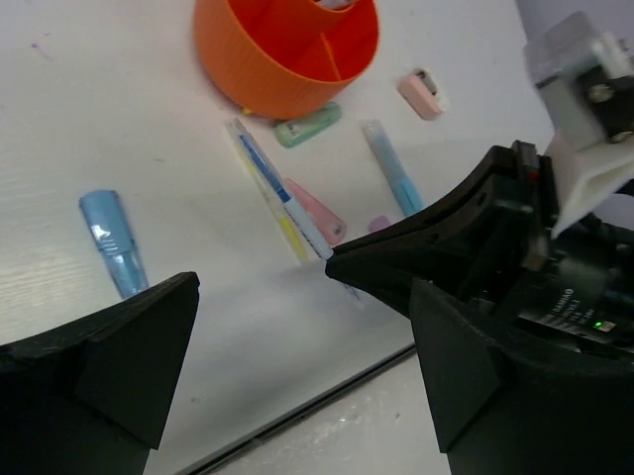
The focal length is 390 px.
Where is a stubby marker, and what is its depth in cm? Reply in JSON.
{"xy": [111, 242], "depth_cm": 27.9}
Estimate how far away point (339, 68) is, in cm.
36.9
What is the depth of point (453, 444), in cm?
10.0
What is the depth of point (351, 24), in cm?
35.3
